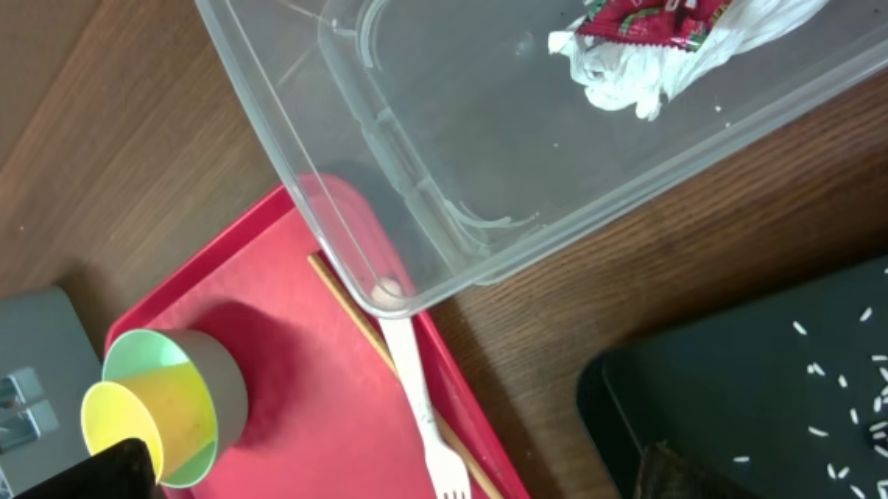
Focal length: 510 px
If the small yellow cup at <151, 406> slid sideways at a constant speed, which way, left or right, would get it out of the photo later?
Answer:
Right.
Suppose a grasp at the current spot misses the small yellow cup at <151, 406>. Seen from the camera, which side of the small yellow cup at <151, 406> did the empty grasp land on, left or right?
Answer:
Right.
